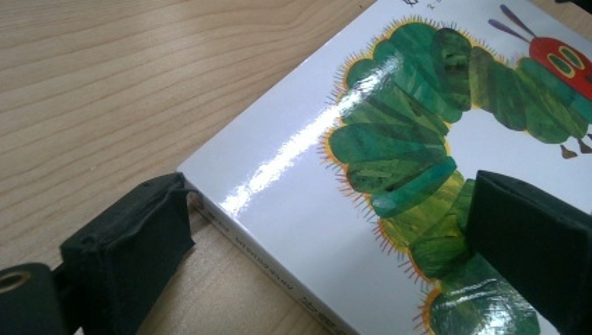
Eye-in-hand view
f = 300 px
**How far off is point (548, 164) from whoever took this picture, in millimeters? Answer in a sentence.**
Point (548, 164) has a depth from the camera of 118 millimeters.

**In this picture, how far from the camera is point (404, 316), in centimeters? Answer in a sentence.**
Point (404, 316) appears at a camera distance of 7.8 centimeters.

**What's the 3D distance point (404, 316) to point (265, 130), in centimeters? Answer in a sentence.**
From point (404, 316) to point (265, 130) it is 6.6 centimeters.

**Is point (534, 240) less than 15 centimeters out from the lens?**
yes

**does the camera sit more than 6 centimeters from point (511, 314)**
yes

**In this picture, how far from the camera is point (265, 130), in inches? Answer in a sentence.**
The distance between the lens and point (265, 130) is 3.8 inches.

